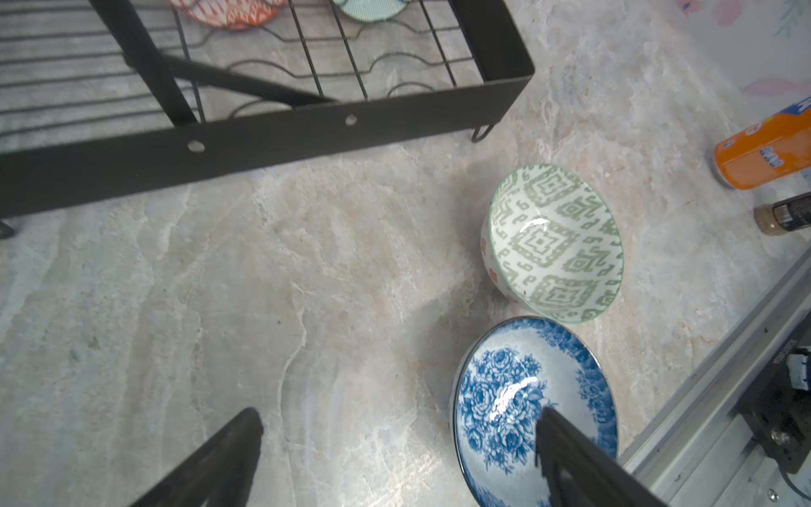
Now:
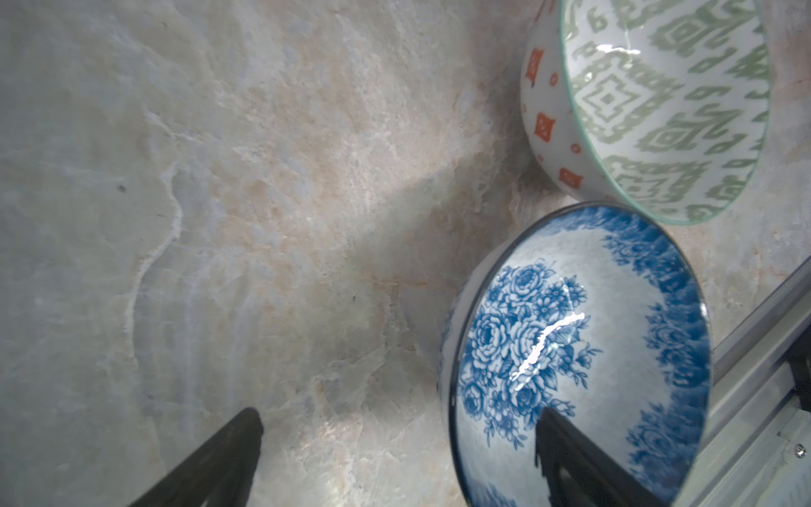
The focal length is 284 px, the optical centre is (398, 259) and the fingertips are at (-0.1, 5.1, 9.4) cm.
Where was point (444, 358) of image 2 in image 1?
[450, 405]
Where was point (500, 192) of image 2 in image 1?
[480, 302]
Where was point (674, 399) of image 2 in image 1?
[599, 431]
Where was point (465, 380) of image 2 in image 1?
[468, 426]
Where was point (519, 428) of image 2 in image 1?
[508, 461]
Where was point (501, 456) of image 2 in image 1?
[496, 478]
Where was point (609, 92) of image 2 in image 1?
[540, 238]
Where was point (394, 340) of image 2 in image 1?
[422, 402]
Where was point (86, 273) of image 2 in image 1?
[261, 369]
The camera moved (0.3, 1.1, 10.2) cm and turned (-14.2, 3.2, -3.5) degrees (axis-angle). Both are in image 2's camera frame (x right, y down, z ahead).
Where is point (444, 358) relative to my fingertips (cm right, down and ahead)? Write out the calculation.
In image 1: (450, 405)
Lens distortion: small, but non-square pixels can throw off triangulation
Estimated depth ≈ 9.1 cm
Right of the camera ≈ 1.5 cm
Down from the camera ≈ 3.0 cm
From the fingertips = (right, down, depth) - fingertips = (1.5, 3.0, 9.1) - (-0.1, 5.1, 9.4) = (1.6, -2.1, -0.3) cm
Would the fingertips close on that exact spot? no
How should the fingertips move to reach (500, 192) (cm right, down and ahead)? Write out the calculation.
In image 1: (480, 302)
Lens distortion: small, but non-square pixels can throw off triangulation
Estimated depth ≈ 15.3 cm
Right of the camera ≈ 5.5 cm
Down from the camera ≈ -3.4 cm
From the fingertips = (right, down, depth) - fingertips = (5.5, -3.4, 15.3) - (-0.1, 5.1, 9.4) = (5.6, -8.5, 5.9) cm
Would the fingertips close on that exact spot? no
